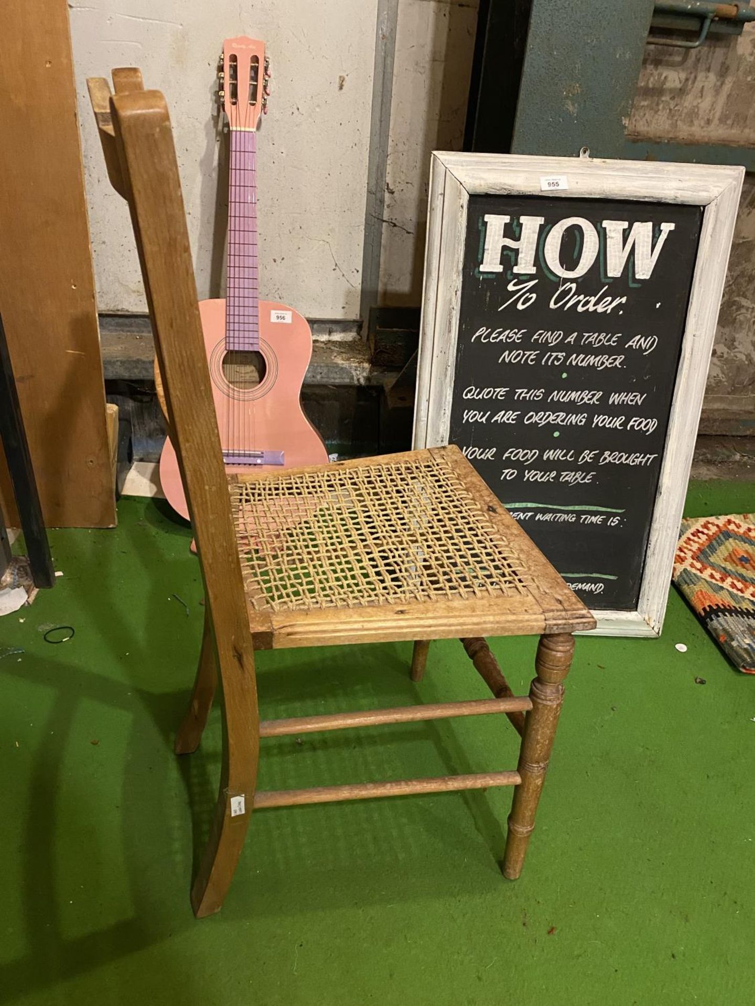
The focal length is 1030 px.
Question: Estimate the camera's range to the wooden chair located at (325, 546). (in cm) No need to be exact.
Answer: 126 cm

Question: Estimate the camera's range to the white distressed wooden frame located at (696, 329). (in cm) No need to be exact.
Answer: 162 cm

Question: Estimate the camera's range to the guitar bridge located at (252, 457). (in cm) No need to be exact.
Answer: 197 cm

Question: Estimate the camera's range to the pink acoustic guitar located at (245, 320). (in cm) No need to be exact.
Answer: 193 cm

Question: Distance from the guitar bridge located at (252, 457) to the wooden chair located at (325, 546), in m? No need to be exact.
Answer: 0.74 m

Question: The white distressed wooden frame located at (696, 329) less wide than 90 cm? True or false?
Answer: true

